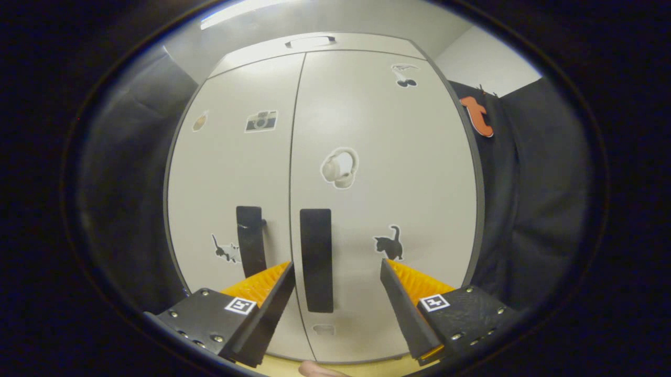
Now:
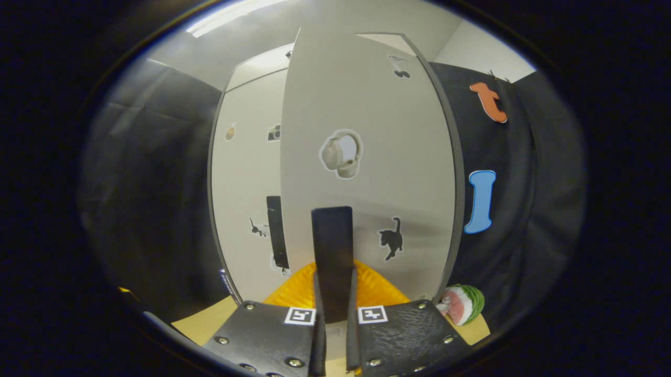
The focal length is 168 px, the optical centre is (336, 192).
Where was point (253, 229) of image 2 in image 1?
[218, 251]
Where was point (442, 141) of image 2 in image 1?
[458, 148]
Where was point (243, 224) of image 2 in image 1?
[205, 243]
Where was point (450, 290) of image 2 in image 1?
hidden
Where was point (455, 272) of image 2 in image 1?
hidden
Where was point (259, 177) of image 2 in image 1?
[227, 181]
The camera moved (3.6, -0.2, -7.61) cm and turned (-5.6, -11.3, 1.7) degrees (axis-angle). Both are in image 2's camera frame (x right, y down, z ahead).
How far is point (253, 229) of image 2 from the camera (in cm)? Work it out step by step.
In image 1: (218, 251)
Lens distortion: too large to triangulate
Estimated depth ~ 31.4 cm
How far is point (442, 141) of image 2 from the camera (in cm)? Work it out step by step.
In image 1: (458, 148)
Lens distortion: too large to triangulate
Estimated depth ~ 21.7 cm
